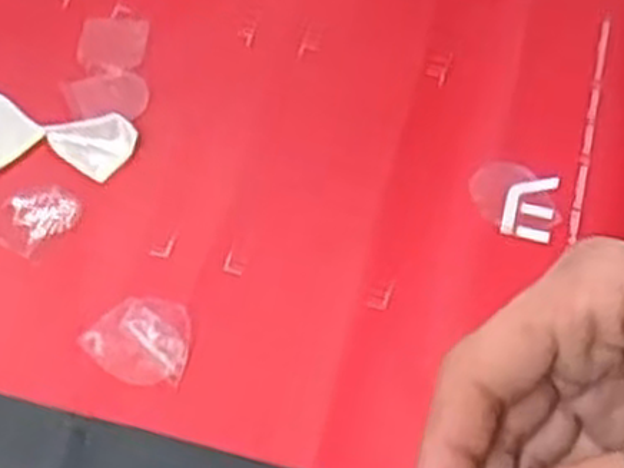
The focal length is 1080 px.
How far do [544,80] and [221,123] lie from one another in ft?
0.38

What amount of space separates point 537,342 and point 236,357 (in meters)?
0.10

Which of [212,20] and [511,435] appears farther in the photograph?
[212,20]

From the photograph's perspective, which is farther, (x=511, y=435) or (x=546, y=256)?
(x=546, y=256)

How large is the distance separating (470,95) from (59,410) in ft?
0.58

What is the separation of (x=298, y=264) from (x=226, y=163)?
0.04 meters

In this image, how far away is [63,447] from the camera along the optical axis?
0.30m

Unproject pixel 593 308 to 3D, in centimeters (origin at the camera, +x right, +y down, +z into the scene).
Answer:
(6.4, 1.7, 24.8)

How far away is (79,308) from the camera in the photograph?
1.082ft

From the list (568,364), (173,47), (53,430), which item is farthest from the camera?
(173,47)

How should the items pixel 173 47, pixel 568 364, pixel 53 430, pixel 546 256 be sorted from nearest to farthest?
1. pixel 568 364
2. pixel 53 430
3. pixel 546 256
4. pixel 173 47

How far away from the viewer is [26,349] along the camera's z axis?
1.051ft

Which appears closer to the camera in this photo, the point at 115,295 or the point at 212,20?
the point at 115,295

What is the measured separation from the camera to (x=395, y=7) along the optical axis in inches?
15.91

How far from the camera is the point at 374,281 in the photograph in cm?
34.0

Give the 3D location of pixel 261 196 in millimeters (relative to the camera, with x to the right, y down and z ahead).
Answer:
(-17, -12, 356)

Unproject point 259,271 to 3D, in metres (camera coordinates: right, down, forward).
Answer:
(-0.016, 0.012, 0.340)

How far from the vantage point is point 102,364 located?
31.9cm

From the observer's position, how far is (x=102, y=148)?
360 mm

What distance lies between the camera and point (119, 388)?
12.37 inches

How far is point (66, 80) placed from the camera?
383 millimetres
